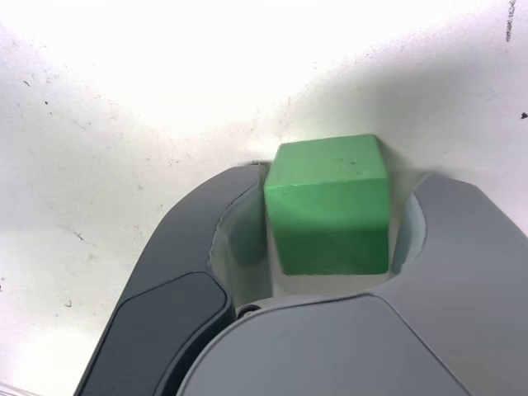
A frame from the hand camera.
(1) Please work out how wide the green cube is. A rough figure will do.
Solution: 4 cm
